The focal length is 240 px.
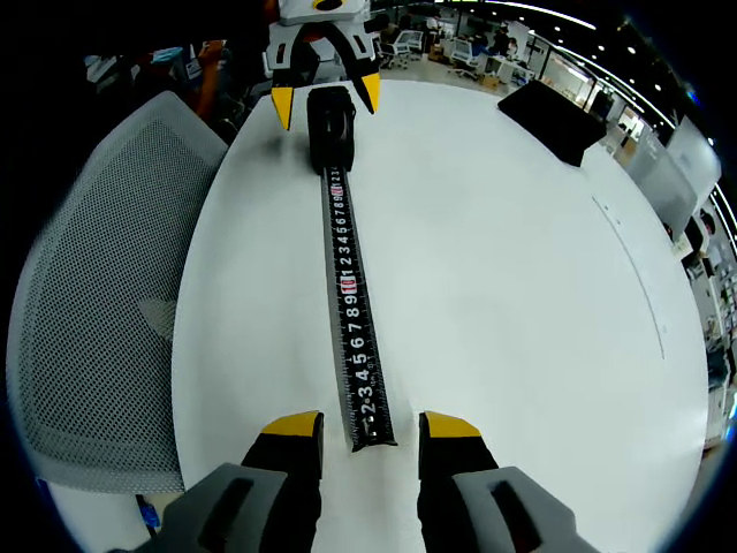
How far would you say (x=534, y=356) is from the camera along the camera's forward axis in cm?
15.7

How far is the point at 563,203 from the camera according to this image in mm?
242

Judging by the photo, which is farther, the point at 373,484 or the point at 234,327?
the point at 234,327

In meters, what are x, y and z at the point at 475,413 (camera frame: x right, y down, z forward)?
(0.071, 0.081, 0.140)

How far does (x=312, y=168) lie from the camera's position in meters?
0.240

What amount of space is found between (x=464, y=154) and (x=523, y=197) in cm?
9.3

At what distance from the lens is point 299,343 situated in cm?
15.8

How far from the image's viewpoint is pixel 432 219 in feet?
0.683

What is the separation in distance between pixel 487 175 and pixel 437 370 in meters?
0.236

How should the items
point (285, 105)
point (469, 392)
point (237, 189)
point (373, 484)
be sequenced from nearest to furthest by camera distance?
point (373, 484) → point (469, 392) → point (285, 105) → point (237, 189)

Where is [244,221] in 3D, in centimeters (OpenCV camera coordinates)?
(-12.0, -6.8, 20.6)

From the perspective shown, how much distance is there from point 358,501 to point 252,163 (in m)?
0.356

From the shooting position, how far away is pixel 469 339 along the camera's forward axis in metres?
0.163

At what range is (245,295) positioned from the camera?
17.3 cm

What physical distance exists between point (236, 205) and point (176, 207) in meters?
0.104

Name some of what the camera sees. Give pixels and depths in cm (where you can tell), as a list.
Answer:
- blade [347,278]: 17.2 cm
- case [332,115]: 19.1 cm
- grey mesh chair [93,289]

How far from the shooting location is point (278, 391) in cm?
14.4

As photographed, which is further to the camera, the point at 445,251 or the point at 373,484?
the point at 445,251
